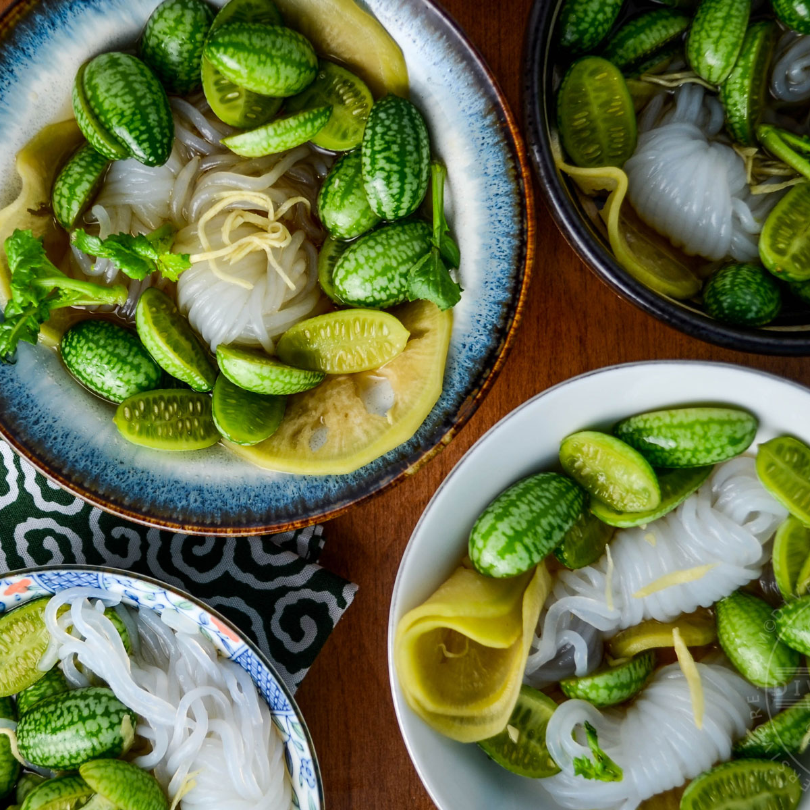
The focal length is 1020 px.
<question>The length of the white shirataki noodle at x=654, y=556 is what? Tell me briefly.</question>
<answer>Probably 0.074 m.</answer>
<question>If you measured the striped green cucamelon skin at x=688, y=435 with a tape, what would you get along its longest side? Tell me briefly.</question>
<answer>About 0.033 m, I think.</answer>
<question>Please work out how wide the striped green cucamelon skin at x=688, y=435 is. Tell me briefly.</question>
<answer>About 0.014 m.</answer>
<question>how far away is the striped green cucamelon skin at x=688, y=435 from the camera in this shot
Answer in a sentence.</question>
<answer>I'd estimate 0.242 m.</answer>
